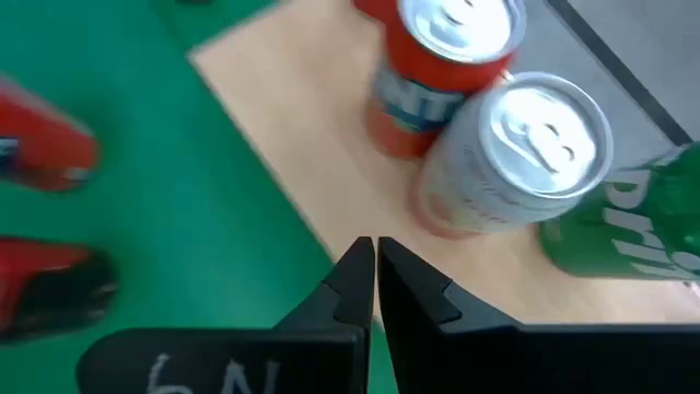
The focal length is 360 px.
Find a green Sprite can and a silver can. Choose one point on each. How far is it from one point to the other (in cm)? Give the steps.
Green Sprite can: pixel (626, 235), depth: about 17.9 cm
Silver can: pixel (521, 153), depth: about 14.3 cm
Offset in the image plane: about 8.0 cm
Depth offset = 17.9 - 14.3 = 3.6 cm
Straight-line distance = sqrt(offset in the image plane^2 + depth offset^2) = sqrt(8.0^2 + 3.6^2) = 8.8 cm
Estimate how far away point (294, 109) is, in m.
0.271
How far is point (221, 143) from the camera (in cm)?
30.8
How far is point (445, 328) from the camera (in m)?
0.057
